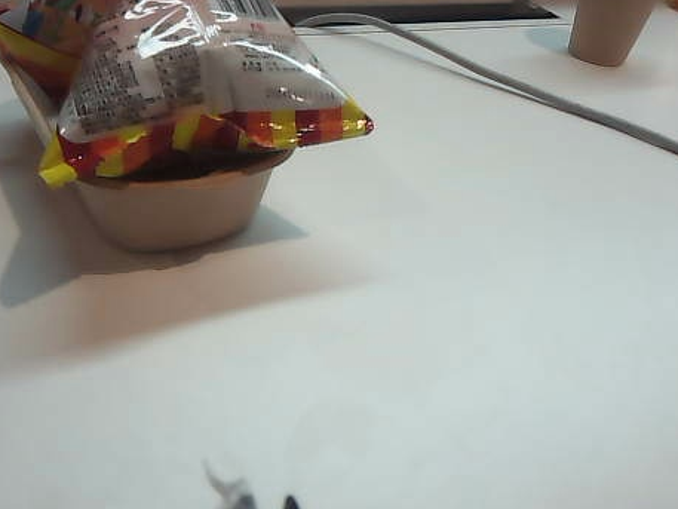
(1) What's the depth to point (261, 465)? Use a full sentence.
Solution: Measured from the camera, point (261, 465) is 23.9 cm away.
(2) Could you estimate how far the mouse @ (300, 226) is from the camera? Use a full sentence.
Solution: I can't tell, because I don't see any mouse.
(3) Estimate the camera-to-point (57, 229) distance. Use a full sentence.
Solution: Measured from the camera, point (57, 229) is 32.9 cm away.
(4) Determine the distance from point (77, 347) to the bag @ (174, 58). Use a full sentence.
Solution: The straight-line distance between point (77, 347) and the bag @ (174, 58) is 12.3 cm.
